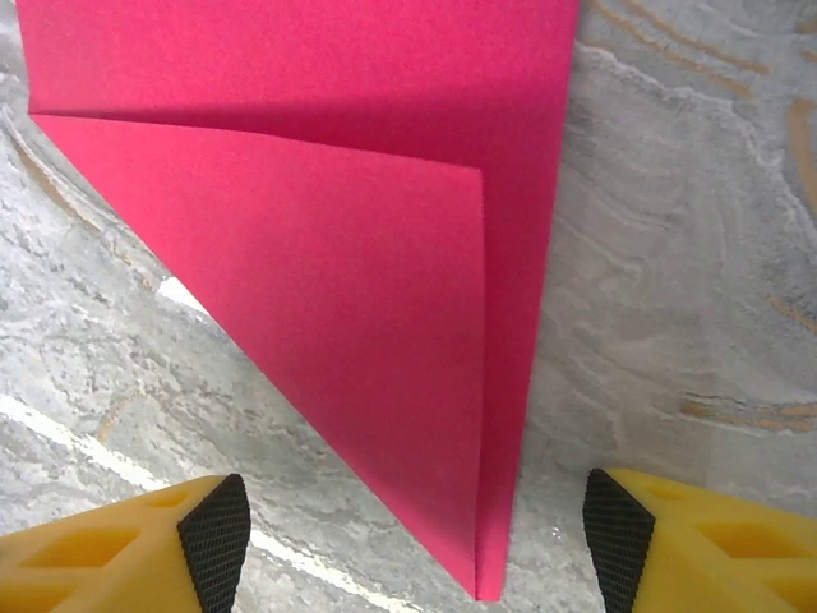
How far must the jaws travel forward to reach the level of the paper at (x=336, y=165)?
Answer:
18 mm
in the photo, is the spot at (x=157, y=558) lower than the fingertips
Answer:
Yes
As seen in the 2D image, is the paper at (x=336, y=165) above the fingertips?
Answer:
Yes
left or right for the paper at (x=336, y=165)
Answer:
Left
